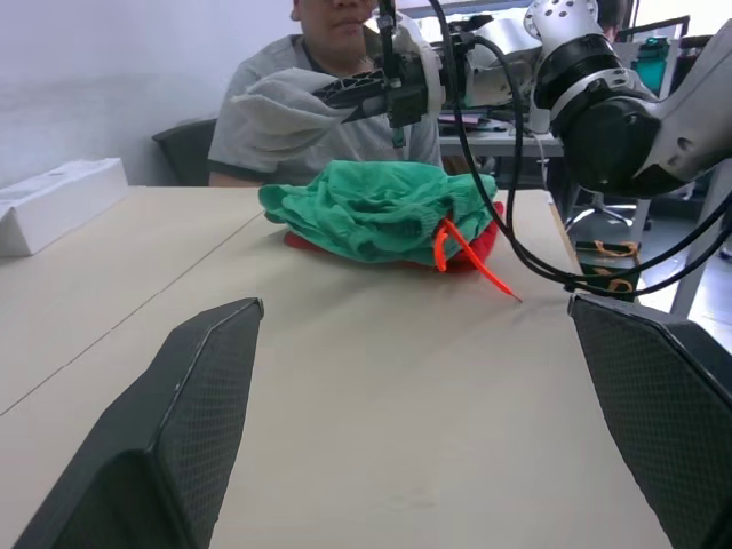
Measured in 3D, the distance from the red t-shirt near column 475, row 243 to point column 212, row 173 is 594 millimetres.
Judging by eye, point column 641, row 161 is 303 millimetres from the camera.
The distance from the camera to point column 212, row 173 exceeds that to point column 104, row 203 by 144 millimetres.
The distance from the camera to the red t-shirt near column 475, row 243 is 445 millimetres.
The distance between the camera and point column 464, row 57 comes out to 356 millimetres.
Point column 380, row 336 and point column 675, row 471 are 286 millimetres apart.
